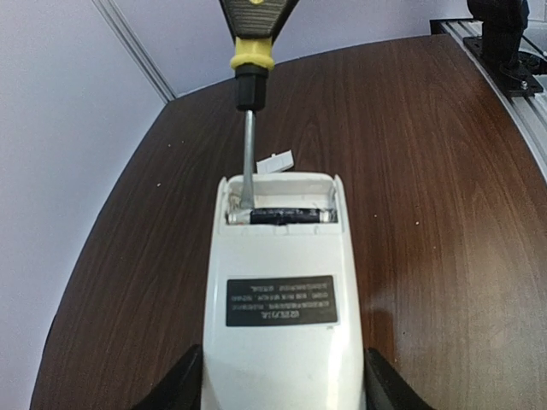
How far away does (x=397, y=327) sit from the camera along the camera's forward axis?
0.205 meters

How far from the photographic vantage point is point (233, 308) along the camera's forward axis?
9.1 centimetres

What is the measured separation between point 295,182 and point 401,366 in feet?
0.554

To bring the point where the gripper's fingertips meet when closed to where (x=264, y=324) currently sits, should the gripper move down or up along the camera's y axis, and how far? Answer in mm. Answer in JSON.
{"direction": "up", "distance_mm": 18}

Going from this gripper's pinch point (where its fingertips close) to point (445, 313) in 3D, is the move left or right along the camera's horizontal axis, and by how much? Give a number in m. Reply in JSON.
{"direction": "right", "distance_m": 0.131}

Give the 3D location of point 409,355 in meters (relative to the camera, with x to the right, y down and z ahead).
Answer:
(0.100, 0.110, 0.188)

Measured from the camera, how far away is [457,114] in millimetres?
310

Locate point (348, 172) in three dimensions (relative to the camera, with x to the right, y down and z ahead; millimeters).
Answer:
(77, -47, 319)

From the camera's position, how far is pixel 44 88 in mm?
402

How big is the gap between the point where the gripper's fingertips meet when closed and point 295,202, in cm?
6.4

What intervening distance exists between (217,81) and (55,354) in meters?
0.711

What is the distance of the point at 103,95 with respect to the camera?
0.539 metres

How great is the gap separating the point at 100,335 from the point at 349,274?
1.226 feet

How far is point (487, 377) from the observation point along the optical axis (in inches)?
5.99

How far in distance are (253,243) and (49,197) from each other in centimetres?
52.6

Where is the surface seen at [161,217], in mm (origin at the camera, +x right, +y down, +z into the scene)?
(-178, 5, 402)

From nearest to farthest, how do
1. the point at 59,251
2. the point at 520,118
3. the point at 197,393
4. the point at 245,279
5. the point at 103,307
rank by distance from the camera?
the point at 197,393 < the point at 245,279 < the point at 520,118 < the point at 103,307 < the point at 59,251

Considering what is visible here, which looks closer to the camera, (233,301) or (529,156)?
(233,301)

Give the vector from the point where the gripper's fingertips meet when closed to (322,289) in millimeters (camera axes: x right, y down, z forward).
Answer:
(13, -27, 1)

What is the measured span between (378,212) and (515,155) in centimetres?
18.0

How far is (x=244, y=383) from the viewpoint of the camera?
77 millimetres

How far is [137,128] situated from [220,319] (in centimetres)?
67.9

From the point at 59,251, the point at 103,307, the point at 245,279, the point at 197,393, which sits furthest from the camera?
the point at 59,251

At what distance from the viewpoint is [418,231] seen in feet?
0.806

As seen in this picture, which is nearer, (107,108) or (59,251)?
(59,251)

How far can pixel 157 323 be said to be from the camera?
29.3 centimetres

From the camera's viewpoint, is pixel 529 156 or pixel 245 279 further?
pixel 529 156
